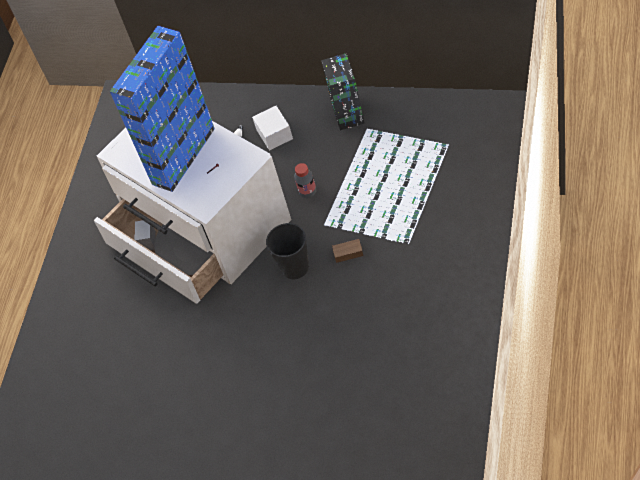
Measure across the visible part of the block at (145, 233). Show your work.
Actual span ≈ 5.9 cm
Edges: (145, 221), (145, 246)
Span in the image = 246 − 221 = 25 px
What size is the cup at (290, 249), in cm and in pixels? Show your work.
Actual span ≈ 12.9 cm
Edges: (278, 225), (303, 275)
Span in the image = √((303 − 278)² + (275 − 225)²) = 56 px
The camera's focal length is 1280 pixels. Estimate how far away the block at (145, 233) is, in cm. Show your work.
Depth = focal length × actual span ÷ span in the image = 1280 × 5.9 ÷ 25 = 302.1 cm
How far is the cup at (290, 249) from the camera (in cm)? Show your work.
Depth = focal length × actual span ÷ span in the image = 1280 × 12.9 ÷ 56 = 294.9 cm
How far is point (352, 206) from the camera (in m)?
3.013
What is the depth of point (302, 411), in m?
2.730
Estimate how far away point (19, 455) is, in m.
2.783
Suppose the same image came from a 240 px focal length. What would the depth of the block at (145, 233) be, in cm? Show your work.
Depth = focal length × actual span ÷ span in the image = 240 × 5.9 ÷ 25 = 56.6 cm
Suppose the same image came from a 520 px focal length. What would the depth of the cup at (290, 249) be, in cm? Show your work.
Depth = focal length × actual span ÷ span in the image = 520 × 12.9 ÷ 56 = 119.8 cm
